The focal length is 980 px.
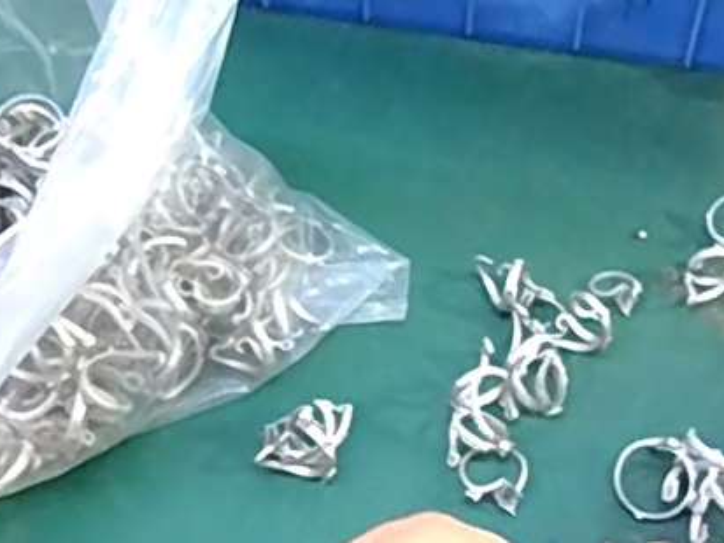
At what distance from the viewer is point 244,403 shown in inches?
14.15

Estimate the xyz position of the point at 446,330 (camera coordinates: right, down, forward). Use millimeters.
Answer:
(33, 23, 380)

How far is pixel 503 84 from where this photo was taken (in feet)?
1.58

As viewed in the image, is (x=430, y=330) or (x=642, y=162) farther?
(x=642, y=162)

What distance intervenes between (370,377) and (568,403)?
0.241 feet

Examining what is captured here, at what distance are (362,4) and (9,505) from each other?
0.993 feet

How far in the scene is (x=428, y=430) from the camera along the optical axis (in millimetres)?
351

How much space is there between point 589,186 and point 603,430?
0.13m

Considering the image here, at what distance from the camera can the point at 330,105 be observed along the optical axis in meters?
0.48

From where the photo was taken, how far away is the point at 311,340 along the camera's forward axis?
0.38 meters

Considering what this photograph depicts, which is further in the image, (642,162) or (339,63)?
(339,63)

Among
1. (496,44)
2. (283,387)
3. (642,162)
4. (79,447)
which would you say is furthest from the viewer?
(496,44)

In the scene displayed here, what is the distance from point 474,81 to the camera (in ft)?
1.59

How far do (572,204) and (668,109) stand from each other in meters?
0.08

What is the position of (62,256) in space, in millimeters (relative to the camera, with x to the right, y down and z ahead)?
(-78, -4, 258)

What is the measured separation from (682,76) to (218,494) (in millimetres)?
303

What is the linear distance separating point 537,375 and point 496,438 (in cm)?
3.2

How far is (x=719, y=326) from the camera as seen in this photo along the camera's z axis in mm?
376

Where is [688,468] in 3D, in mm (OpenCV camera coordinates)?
(107, 65, 320)

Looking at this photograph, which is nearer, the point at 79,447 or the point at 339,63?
the point at 79,447

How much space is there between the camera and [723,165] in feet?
1.44

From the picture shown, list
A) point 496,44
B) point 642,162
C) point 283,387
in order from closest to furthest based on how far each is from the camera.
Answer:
point 283,387, point 642,162, point 496,44

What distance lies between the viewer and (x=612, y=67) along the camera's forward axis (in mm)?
484
